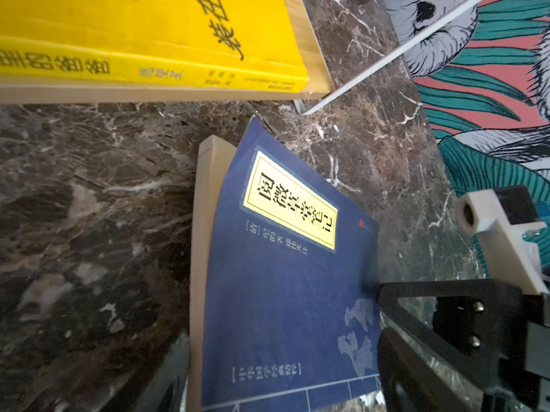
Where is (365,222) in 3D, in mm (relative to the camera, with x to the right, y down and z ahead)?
(84, 13, 241)

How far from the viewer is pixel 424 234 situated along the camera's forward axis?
36.6cm

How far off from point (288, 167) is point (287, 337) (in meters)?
0.091

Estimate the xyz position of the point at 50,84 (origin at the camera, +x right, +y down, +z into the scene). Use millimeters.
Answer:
(-77, -39, 89)

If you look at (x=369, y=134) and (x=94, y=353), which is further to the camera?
(x=369, y=134)

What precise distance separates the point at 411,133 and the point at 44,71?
0.467 meters

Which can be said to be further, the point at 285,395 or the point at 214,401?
the point at 285,395

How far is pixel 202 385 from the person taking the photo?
9.8 cm

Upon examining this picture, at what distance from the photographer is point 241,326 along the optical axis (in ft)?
0.380

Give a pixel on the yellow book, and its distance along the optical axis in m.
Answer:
[78,21], 0.085 m

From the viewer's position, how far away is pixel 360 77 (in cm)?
19.5

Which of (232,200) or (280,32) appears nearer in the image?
(232,200)

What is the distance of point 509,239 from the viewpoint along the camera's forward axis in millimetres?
198

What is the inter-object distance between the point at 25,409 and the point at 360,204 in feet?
0.847

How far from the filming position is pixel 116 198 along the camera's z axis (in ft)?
0.416

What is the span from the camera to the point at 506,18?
45.7 cm

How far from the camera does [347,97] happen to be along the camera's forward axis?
0.311 m

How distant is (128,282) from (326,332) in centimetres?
11.6
